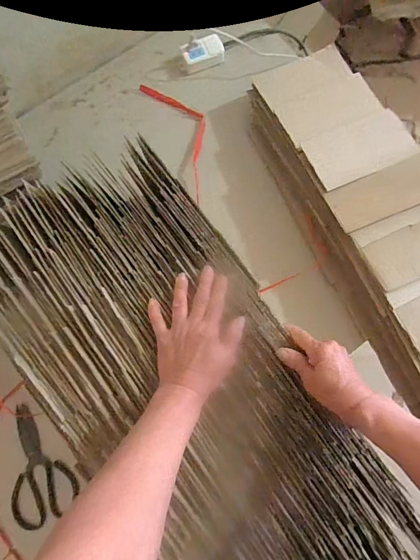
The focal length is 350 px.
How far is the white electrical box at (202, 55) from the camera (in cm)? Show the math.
Edges: (182, 61), (224, 47)
Real size ≈ 9.4 cm
Size in pixels = √((224 − 182)² + (61 − 47)²) = 44 px
Depth = focal length × real size ÷ size in pixels = 350 × 9.4 ÷ 44 = 74.8 cm
